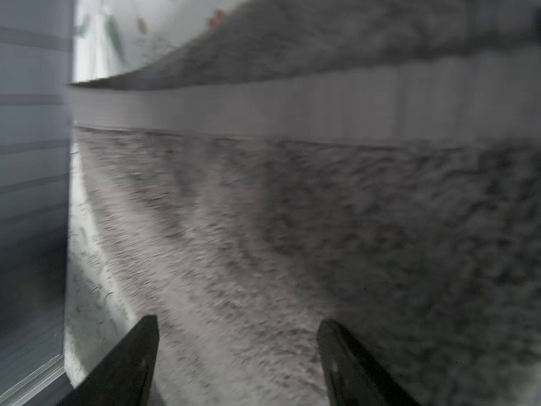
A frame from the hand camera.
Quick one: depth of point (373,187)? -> about 3.1 in
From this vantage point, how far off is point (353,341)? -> about 3.3 in
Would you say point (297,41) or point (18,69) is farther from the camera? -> point (18,69)
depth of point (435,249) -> about 3.0 in
